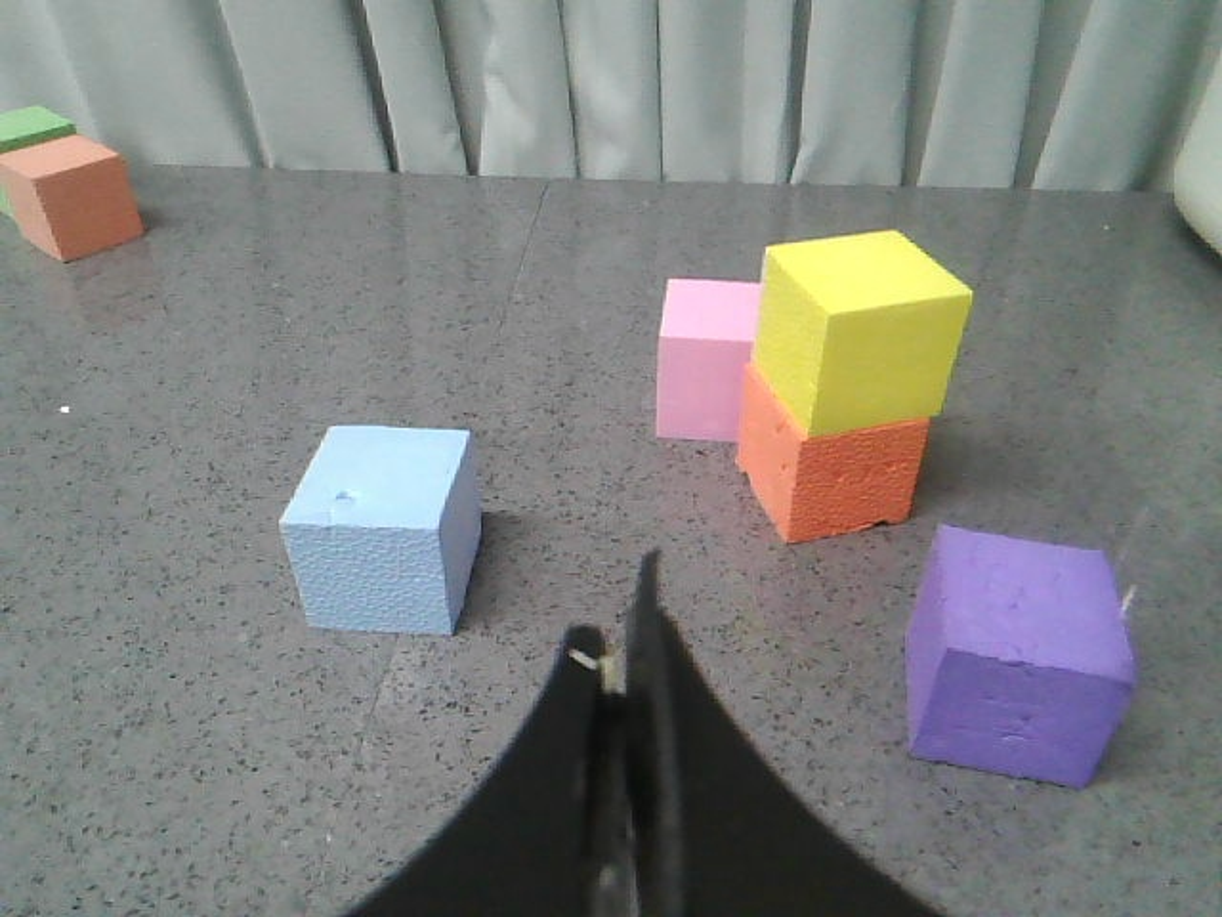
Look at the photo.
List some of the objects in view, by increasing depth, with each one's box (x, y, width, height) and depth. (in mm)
purple cube: [905, 525, 231, 262]; 299 mm
light blue cube: [281, 426, 200, 208]; 348 mm
yellow cube: [752, 231, 220, 205]; 359 mm
orange cube: [737, 363, 193, 180]; 404 mm
pink cube: [655, 279, 105, 162]; 448 mm
white object: [1172, 57, 50, 197]; 625 mm
orange cube: [0, 136, 143, 126]; 626 mm

